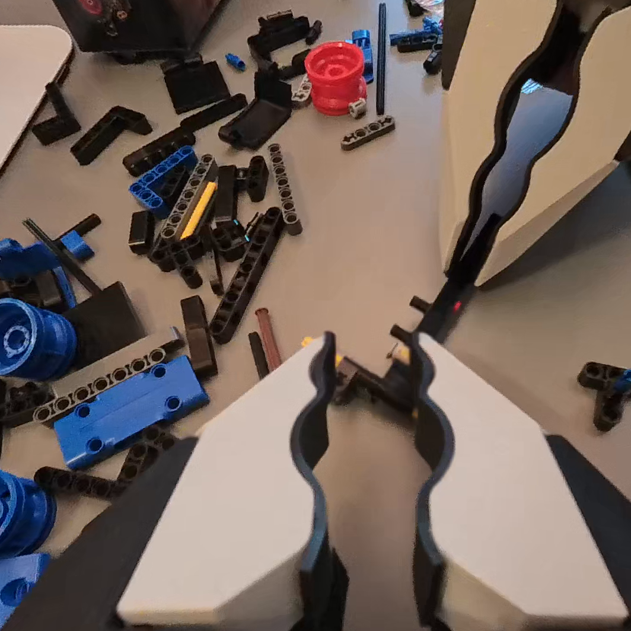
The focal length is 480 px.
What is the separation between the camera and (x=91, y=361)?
21.5 cm

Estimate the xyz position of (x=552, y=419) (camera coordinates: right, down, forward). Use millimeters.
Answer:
(89, 39, 165)

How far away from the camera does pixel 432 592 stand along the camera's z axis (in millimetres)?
65

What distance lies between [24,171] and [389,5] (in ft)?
0.770

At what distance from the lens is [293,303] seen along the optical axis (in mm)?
216

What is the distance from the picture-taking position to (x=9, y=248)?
231mm

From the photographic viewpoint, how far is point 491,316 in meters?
0.194

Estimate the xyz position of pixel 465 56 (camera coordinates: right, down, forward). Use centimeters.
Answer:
(5.1, -8.3, 16.7)

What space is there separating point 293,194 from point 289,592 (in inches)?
7.87

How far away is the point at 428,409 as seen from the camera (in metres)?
0.098

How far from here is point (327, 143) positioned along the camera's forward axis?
0.268m

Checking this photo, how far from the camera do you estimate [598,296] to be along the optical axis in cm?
18.9

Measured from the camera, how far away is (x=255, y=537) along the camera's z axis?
0.231ft

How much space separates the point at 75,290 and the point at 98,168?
8.0 cm

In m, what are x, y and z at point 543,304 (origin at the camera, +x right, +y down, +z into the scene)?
(0.096, -0.004, 0.192)
